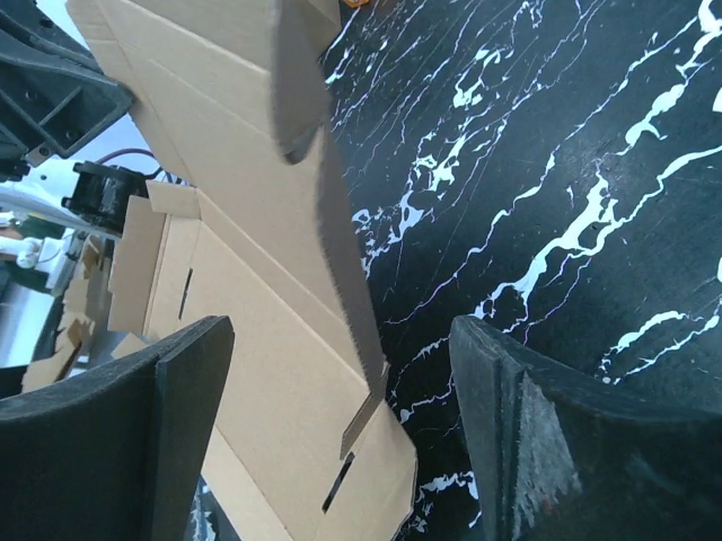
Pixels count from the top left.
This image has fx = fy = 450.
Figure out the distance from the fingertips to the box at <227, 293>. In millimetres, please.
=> The box at <227, 293> lies roughly 188 mm from the fingertips.
